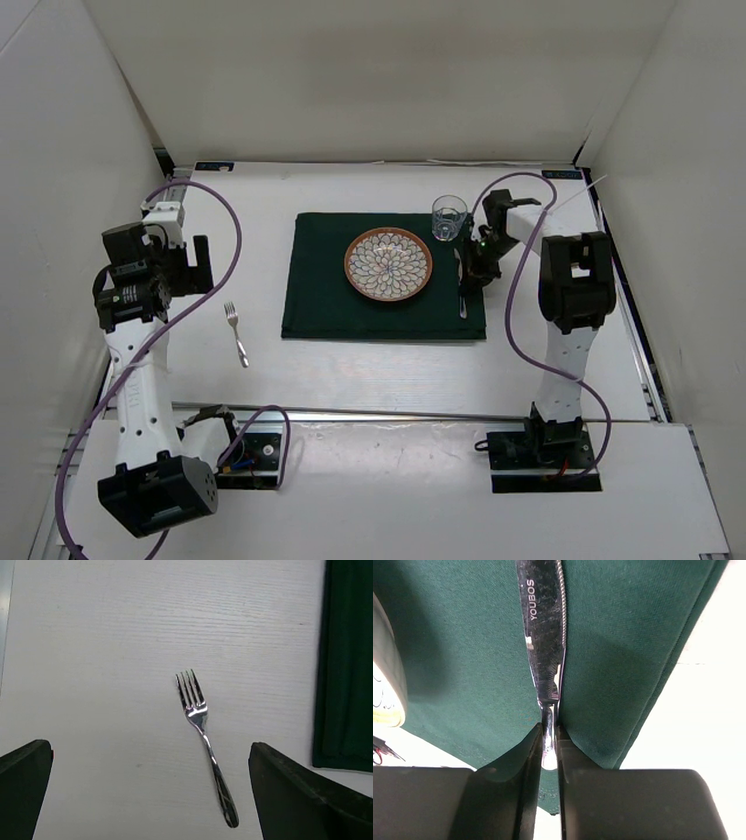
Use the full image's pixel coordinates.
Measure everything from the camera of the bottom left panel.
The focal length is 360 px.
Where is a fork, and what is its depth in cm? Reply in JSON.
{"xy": [221, 788], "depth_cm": 36.0}
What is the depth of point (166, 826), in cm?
36.6
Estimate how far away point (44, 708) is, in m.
0.374
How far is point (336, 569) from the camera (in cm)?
35.0
